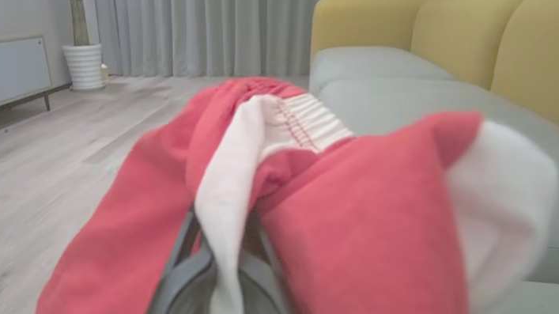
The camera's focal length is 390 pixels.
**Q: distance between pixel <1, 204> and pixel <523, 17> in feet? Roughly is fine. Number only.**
6

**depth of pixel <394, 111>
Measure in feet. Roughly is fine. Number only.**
3

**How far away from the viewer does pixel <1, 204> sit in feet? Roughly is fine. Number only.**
4

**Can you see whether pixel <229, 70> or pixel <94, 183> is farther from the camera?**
pixel <229, 70>

